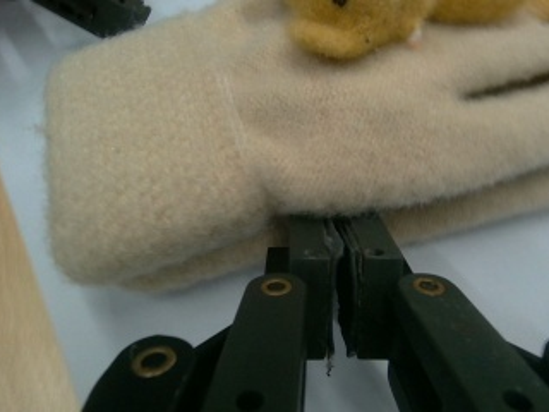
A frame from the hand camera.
How far into the scene is the point at (280, 83), counting from the camera?
=> 8.9 cm
What distance separates the point at (11, 261) from the camera?
=> 14.8 cm
Give me the depth of the point at (496, 309).
=> 10.5 cm
Which is the far one, the glove near (277, 145) or the point at (16, 380)?
=> the point at (16, 380)
Depth to the point at (105, 242), please.
=> 8.7 cm
